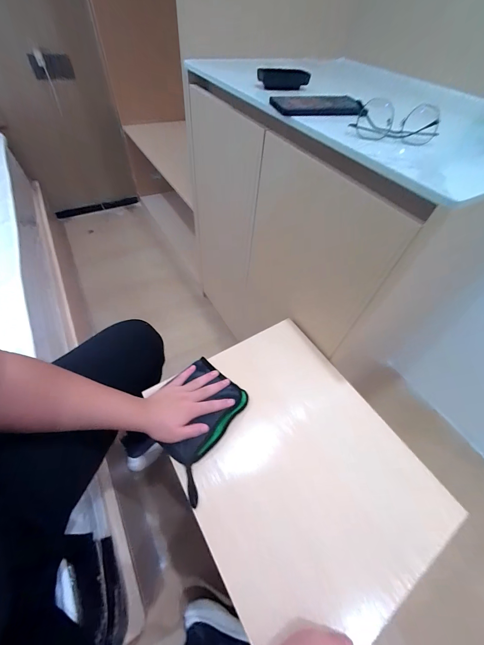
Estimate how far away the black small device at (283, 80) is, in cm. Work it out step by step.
Opposite edges: (257, 77), (310, 77)
True size ≈ 11.1 cm
Size in pixels = 310 − 257 = 53 px
Focal length ≈ 260 px
Distance = focal length × true size ÷ size in pixels = 260 × 11.1 ÷ 53 = 54.5 cm
